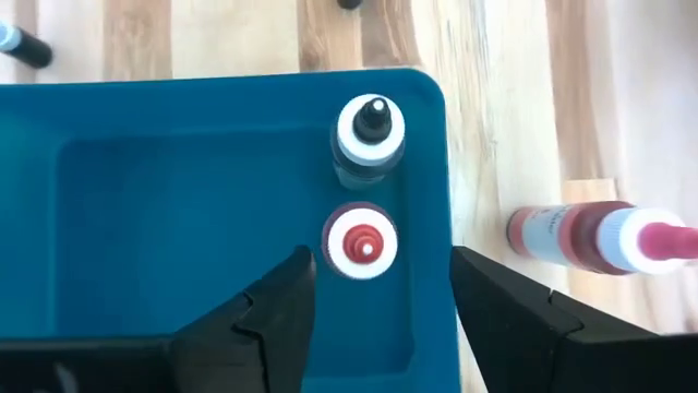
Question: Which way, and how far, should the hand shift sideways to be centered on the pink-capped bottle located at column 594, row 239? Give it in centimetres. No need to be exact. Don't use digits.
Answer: right ten centimetres

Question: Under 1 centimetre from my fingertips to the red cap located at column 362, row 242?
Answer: no

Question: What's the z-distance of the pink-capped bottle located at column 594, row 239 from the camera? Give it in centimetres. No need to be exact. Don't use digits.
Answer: sixteen centimetres

